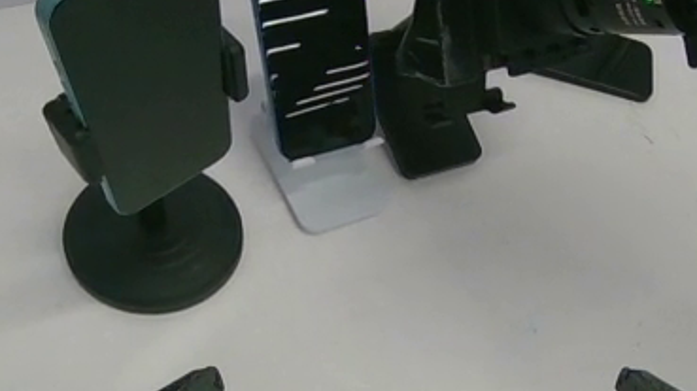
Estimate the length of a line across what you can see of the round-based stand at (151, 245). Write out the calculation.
Physical size ~ 10.9 cm
Edges: (65, 253), (242, 238)
Apparent size = sqrt((242 - 65)**2 + (253 - 238)**2) = 178 px
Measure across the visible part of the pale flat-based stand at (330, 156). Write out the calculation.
Physical size ~ 8.2 cm
Edges: (275, 179), (375, 139)
Apparent size = sqrt((375 - 275)**2 + (179 - 139)**2) = 108 px
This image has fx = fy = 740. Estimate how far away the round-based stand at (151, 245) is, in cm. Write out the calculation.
Depth = focal length * physical size / apparent size = 740 * 10.9 / 178 = 45.3 cm
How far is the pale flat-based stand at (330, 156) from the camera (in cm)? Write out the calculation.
Depth = focal length * physical size / apparent size = 740 * 8.2 / 108 = 56.2 cm
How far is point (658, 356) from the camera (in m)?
0.528
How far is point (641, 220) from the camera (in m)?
0.586
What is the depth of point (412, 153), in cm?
56.0
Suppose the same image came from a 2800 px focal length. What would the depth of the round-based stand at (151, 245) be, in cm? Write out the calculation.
Depth = focal length * physical size / apparent size = 2800 * 10.9 / 178 = 171.5 cm
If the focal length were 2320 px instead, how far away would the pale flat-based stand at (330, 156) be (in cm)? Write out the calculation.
Depth = focal length * physical size / apparent size = 2320 * 8.2 / 108 = 176.1 cm
